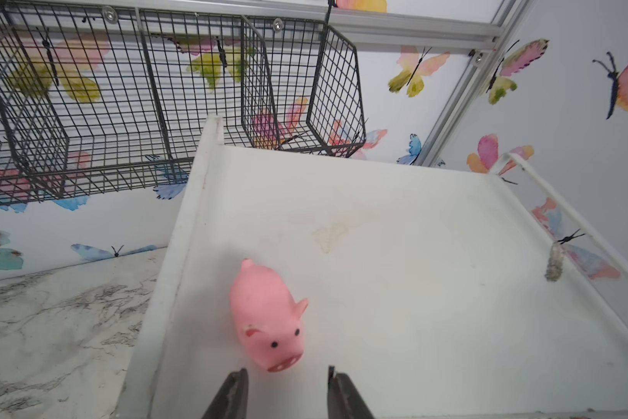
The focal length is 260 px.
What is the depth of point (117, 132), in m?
0.36
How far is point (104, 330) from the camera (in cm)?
43.4
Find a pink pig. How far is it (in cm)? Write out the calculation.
Position in the image: (267, 313)
Endpoints: (233, 312), (300, 319)
Span in the image = sqrt((300 - 233)^2 + (319 - 312)^2) = 67 px
True span: about 3.0 cm
Depth = focal length * true span / span in the image = 260 * 3.0 / 67 = 11.6 cm
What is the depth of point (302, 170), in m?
0.22
